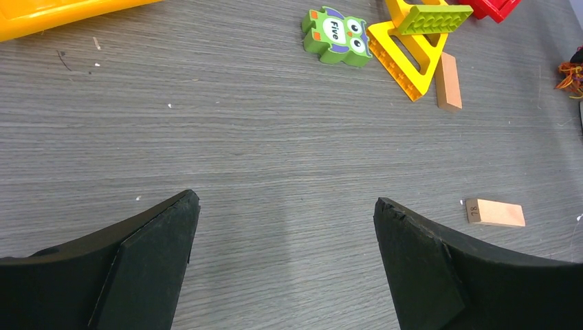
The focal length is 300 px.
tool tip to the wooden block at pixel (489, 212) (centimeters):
27.2
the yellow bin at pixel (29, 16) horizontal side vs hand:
left
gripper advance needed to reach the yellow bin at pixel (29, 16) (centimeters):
9.6
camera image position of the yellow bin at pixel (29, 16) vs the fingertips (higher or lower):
higher
